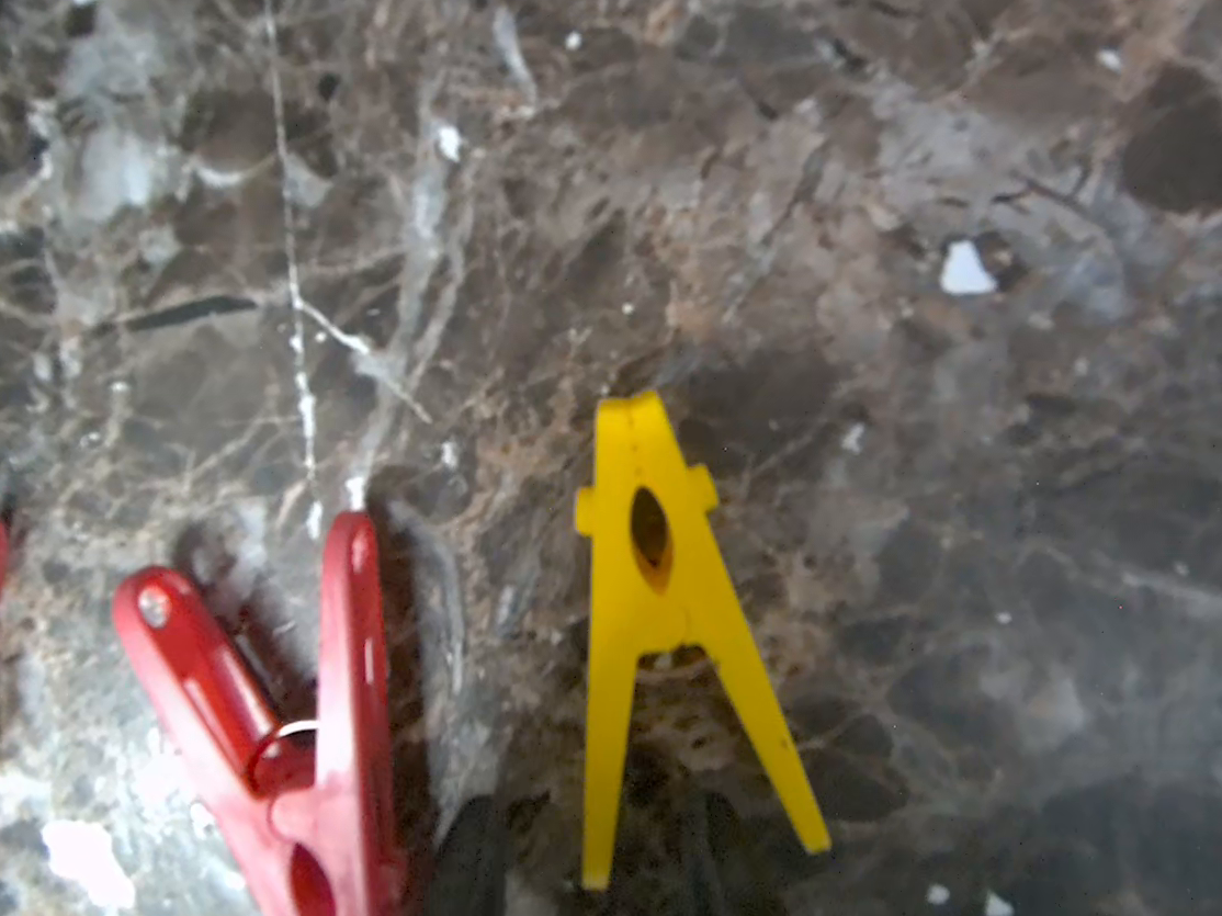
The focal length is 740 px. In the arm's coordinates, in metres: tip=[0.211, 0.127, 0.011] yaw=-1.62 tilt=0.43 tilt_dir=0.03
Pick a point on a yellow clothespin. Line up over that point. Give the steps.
Yellow clothespin: pixel (670, 611)
Where the gripper would land: (592, 821)
Error right in the image ≈ 0.009 m
Error up in the image ≈ 0.028 m
Image right, in the arm's axes = (cos(yaw), sin(yaw)) = (cos(-1.62), sin(-1.62)) = (-0.049, -0.999)
Image up, in the arm's axes = (-sin(yaw), cos(yaw)) = (0.999, -0.049)
Move = error right × image right + error up × image up = 0.009 × (-0.049, -0.999) + 0.028 × (0.999, -0.049) = (0.028, -0.010) m
Target = tip + move = (0.211, 0.127) + (0.028, -0.010) = (0.239, 0.117) m
Length of the move = √(0.028² + (-0.010)²) = 0.030 m
Already lined up (within 0.02 m)? 0.030 ≥ 0.02, so no
